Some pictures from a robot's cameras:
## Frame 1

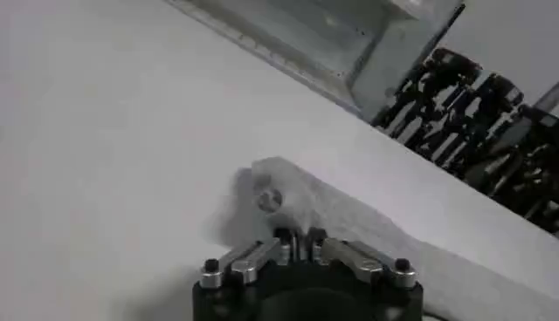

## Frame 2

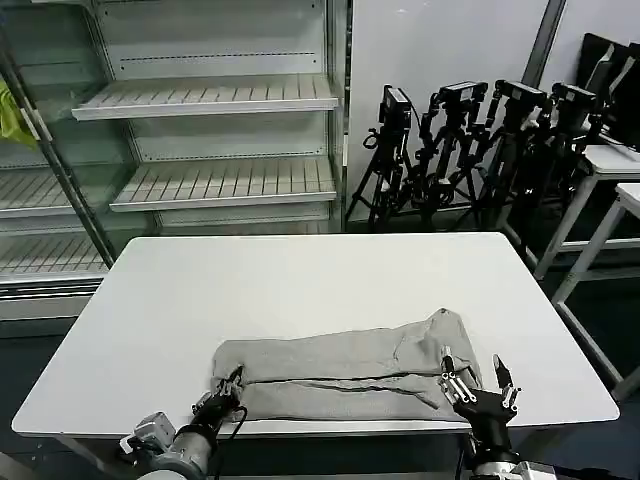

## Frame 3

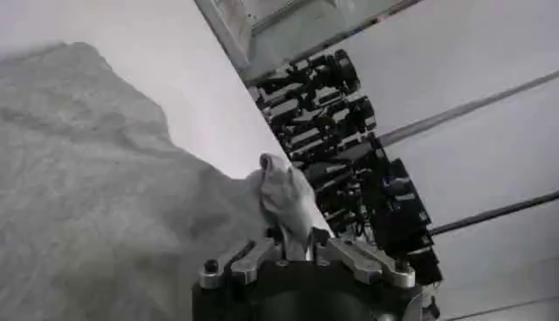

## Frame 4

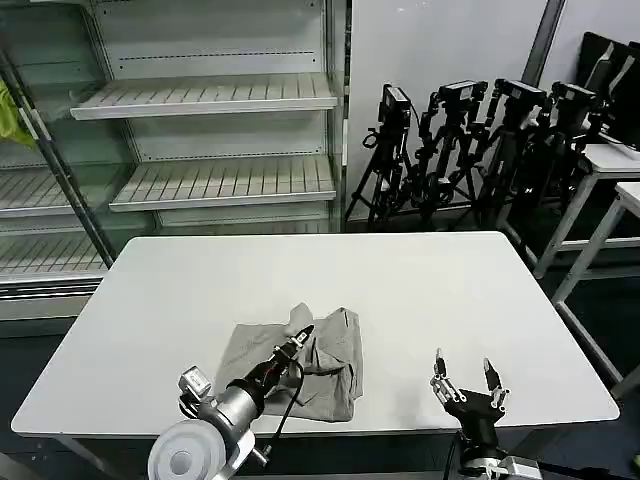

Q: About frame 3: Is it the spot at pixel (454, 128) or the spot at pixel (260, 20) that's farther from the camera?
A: Out of the spot at pixel (454, 128) and the spot at pixel (260, 20), the one further from the camera is the spot at pixel (454, 128).
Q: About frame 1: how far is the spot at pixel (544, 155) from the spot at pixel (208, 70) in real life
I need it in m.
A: The estimated distance from the spot at pixel (544, 155) to the spot at pixel (208, 70) is 1.531 m.
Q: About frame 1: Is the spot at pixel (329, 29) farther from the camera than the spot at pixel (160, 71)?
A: Yes.
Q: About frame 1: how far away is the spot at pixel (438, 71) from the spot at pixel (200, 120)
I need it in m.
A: The spot at pixel (200, 120) and the spot at pixel (438, 71) are 1.101 m apart.
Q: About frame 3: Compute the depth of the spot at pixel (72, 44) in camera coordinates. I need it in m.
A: The spot at pixel (72, 44) has a depth from the camera of 0.208 m.
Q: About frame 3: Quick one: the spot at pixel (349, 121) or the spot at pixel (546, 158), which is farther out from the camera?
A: When the spot at pixel (546, 158) and the spot at pixel (349, 121) are compared by camera distance, the farther is the spot at pixel (546, 158).
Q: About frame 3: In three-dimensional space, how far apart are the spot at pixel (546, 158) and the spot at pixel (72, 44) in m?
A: Between the spot at pixel (546, 158) and the spot at pixel (72, 44), the distance is 2.948 m.
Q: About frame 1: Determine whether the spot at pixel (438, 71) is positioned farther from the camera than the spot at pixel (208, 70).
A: Yes.
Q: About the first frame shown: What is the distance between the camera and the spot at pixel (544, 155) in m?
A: Judging by eye, the spot at pixel (544, 155) is 1.258 m from the camera.
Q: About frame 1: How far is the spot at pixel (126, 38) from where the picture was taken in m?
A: The distance between the camera and the spot at pixel (126, 38) comes out to 0.336 m.
